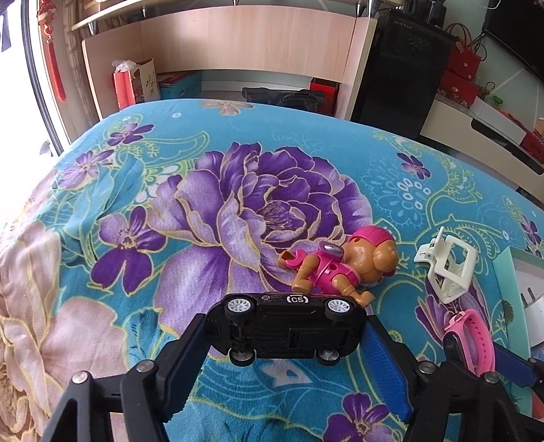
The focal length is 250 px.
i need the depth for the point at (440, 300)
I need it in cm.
15.8 cm
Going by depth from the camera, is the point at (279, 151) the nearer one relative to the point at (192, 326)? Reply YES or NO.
NO
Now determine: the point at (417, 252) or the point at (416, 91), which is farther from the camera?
the point at (416, 91)
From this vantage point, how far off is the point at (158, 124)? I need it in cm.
29.0 cm
